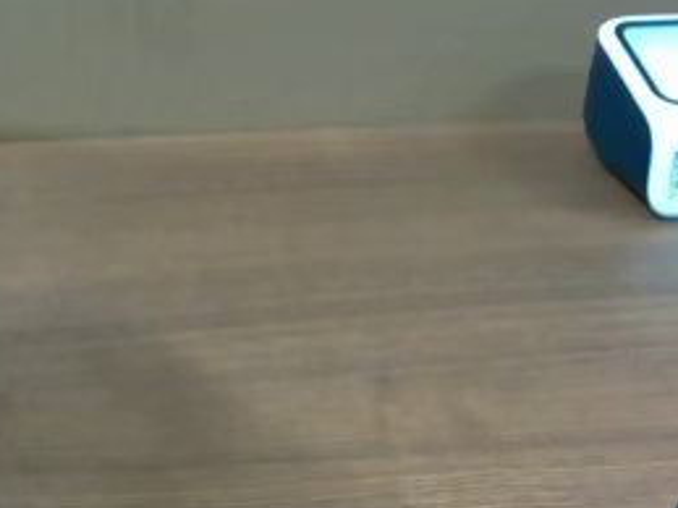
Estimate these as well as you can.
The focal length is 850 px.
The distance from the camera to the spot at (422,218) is 0.52 m.
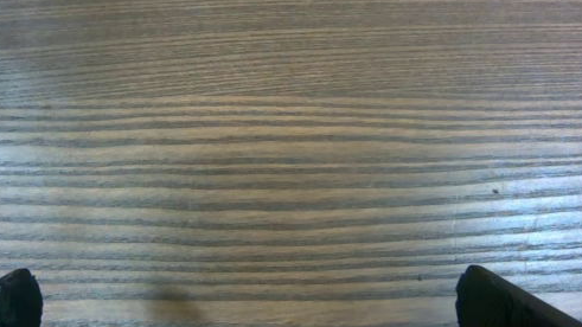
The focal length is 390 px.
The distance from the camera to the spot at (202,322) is 0.16 m.
